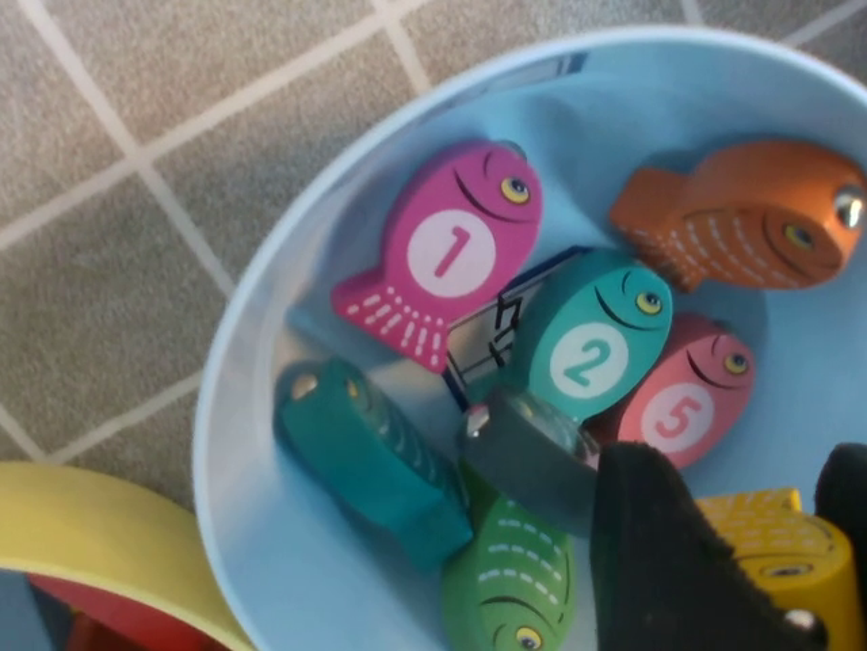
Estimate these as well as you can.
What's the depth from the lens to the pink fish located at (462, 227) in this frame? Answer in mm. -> Roughly 136 millimetres.
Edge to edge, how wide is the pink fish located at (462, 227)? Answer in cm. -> Roughly 2.3 centimetres.
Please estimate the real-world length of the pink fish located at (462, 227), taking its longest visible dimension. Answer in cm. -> Roughly 3.8 centimetres.
